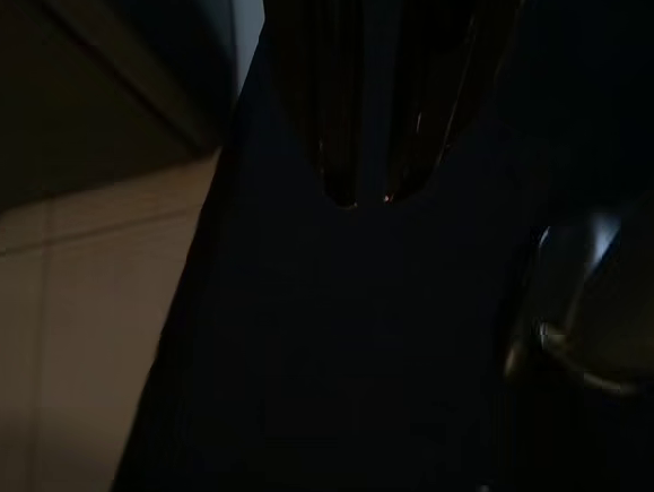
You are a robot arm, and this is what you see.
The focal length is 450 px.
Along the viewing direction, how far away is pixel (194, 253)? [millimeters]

about 694 mm

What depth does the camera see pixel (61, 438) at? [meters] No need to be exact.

about 0.72 m

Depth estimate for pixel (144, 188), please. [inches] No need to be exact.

about 33 in

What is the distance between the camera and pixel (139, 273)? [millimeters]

about 760 mm

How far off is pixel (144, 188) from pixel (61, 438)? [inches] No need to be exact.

about 18 in

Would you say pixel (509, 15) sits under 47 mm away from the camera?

nope

